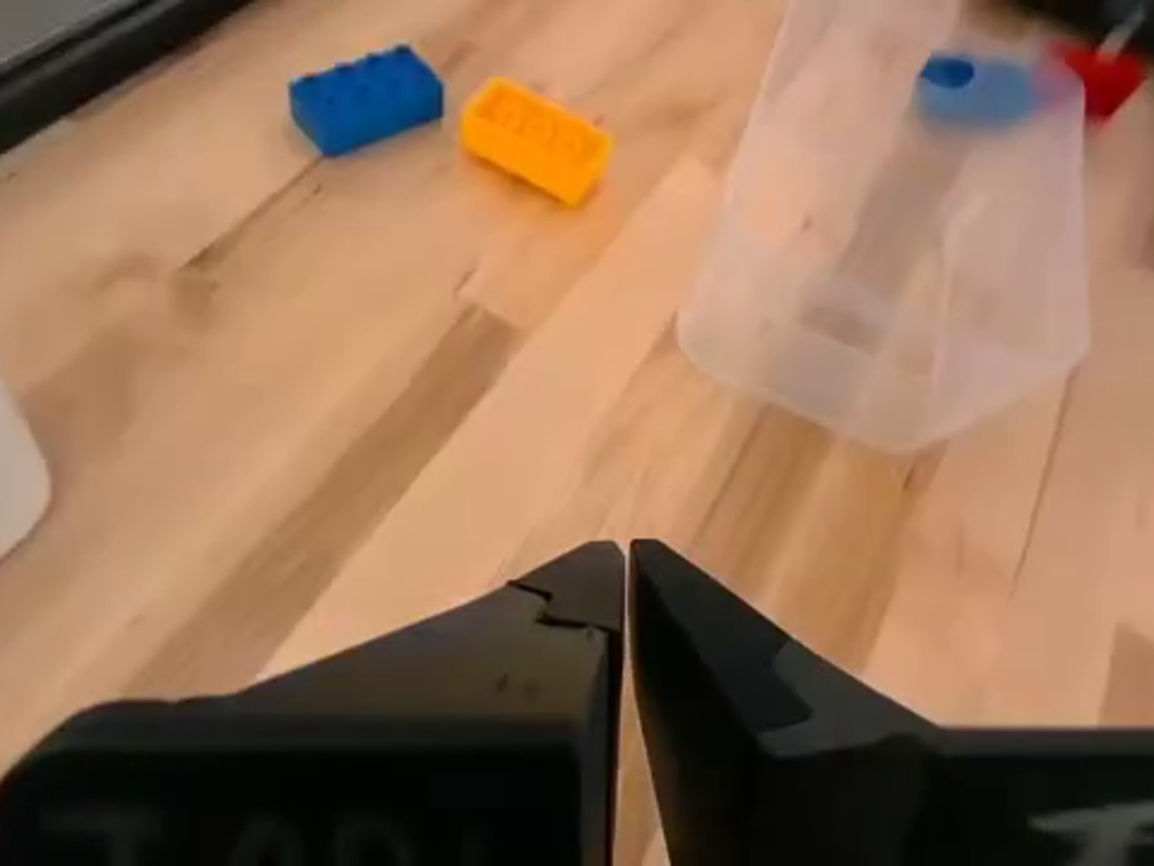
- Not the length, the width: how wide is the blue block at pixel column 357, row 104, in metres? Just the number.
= 0.038
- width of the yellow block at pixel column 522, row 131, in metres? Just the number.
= 0.039
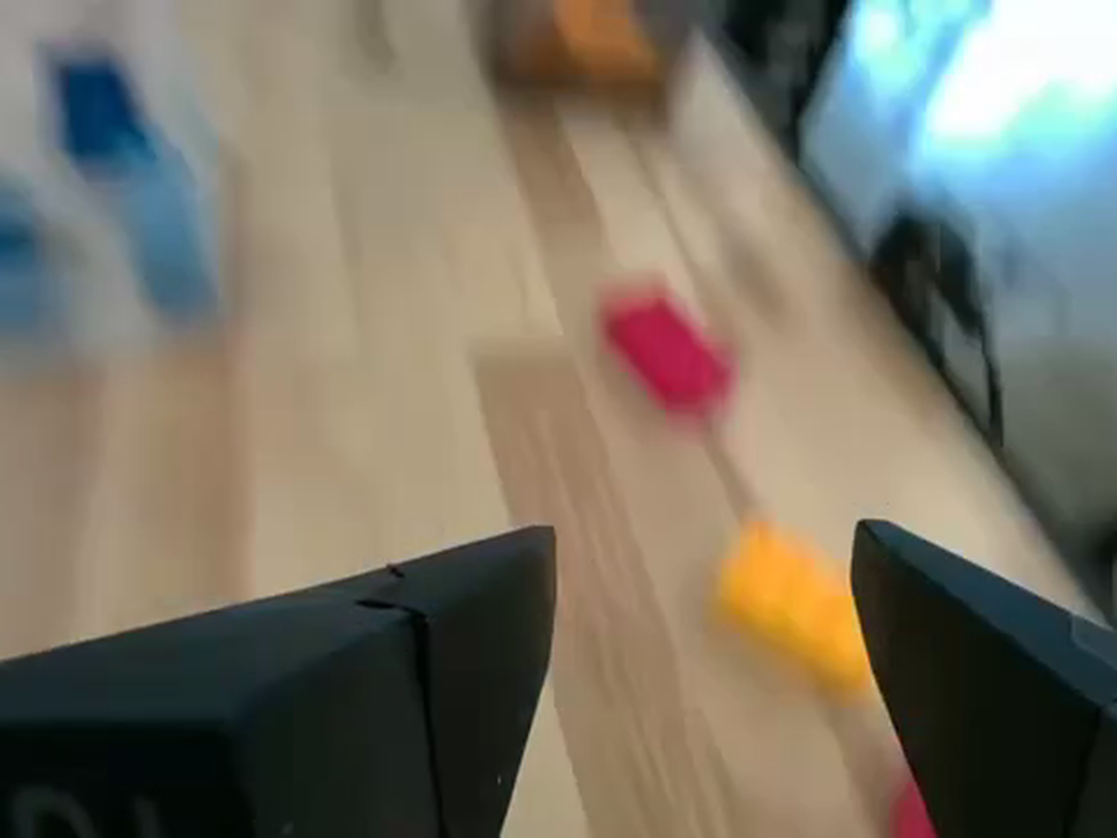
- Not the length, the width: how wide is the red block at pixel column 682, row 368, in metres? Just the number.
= 0.036
